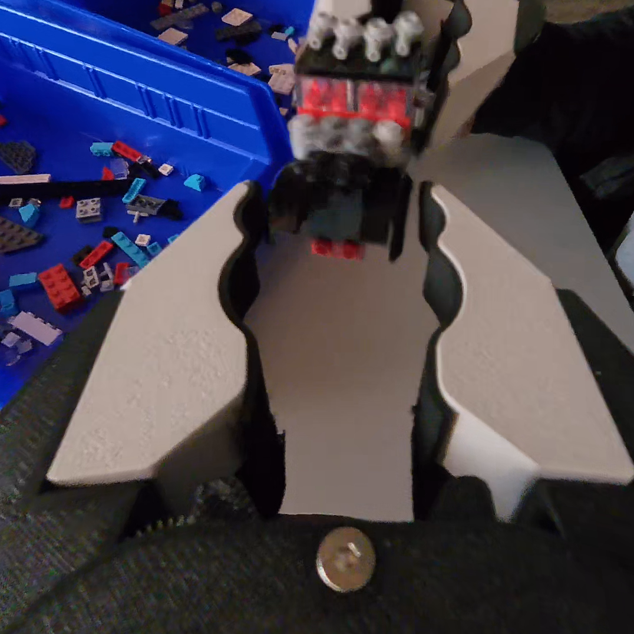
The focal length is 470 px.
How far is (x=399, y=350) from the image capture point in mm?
318

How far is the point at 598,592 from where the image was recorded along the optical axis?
0.169ft

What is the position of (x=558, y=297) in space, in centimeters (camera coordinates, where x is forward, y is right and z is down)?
(8.9, 4.6, -0.5)

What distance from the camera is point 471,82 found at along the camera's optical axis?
0.15 m

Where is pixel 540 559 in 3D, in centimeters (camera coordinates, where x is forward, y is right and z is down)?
(5.4, 2.4, 2.5)

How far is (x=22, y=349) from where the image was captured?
31.5 centimetres

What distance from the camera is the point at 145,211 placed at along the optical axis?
35.6 centimetres

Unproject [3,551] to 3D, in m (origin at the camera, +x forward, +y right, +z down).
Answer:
(0.062, -0.036, 0.026)

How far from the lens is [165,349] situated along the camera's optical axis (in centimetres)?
8.4

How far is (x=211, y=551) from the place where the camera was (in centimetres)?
5.7

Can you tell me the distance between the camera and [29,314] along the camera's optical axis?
1.054ft

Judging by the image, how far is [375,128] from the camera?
0.392ft
